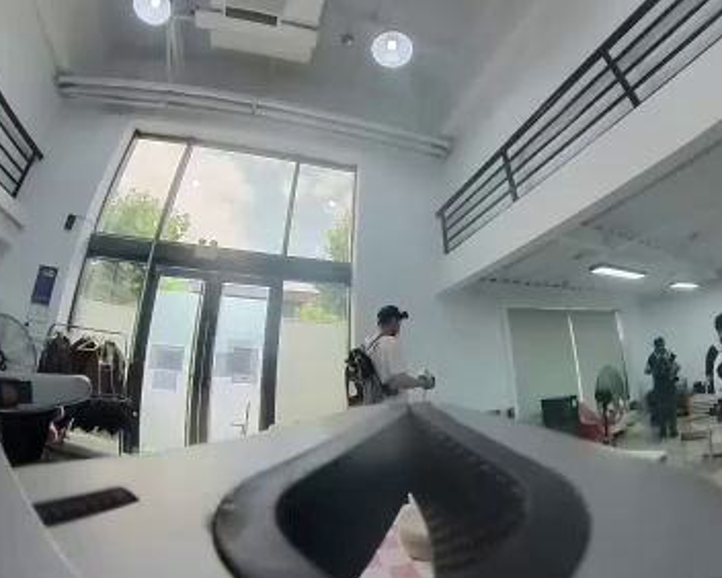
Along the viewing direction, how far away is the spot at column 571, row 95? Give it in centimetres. 216.9 centimetres
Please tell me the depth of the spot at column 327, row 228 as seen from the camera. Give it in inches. 175.3 inches
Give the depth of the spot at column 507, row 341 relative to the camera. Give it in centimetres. 432.0 centimetres
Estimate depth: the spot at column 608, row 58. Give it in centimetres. 162.9 centimetres
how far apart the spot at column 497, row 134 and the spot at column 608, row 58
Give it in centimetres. 170.4 centimetres
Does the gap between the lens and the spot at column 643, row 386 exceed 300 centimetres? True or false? True
